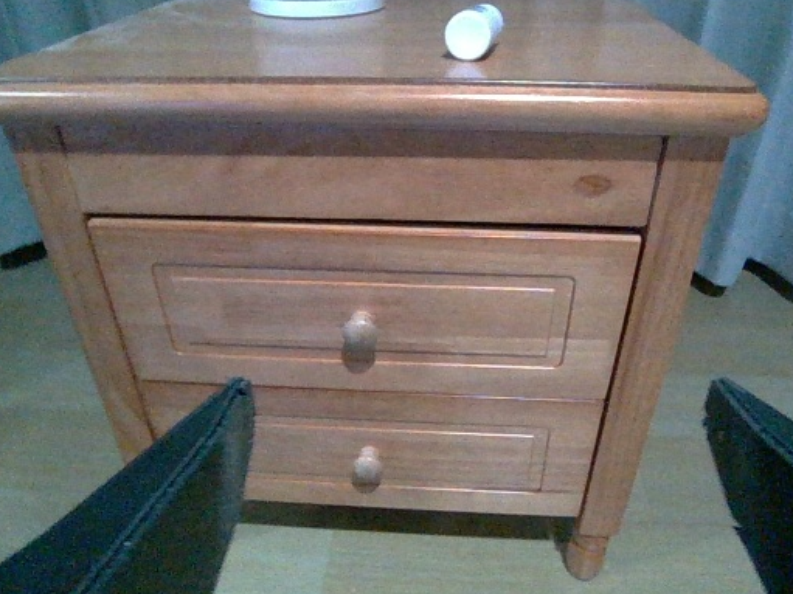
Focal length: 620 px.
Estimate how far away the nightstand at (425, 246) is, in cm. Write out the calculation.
Actual span ≈ 46.3 cm
Edge pixels: (13, 146), (681, 308)
Apparent span = √((681 − 13)² + (308 − 146)²) = 687 px
Depth = focal length × actual span / apparent span = 620 × 46.3 / 687 = 41.8 cm
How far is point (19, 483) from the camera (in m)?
0.730
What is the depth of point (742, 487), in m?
0.087
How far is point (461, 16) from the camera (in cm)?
38.9
